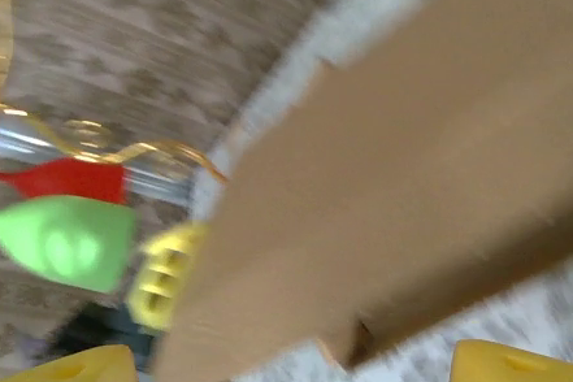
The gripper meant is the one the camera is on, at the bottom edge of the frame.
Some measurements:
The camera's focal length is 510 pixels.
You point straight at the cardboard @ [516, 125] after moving 58 millimeters to the right and 29 millimeters up.
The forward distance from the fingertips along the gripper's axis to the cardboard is 54 millimeters.
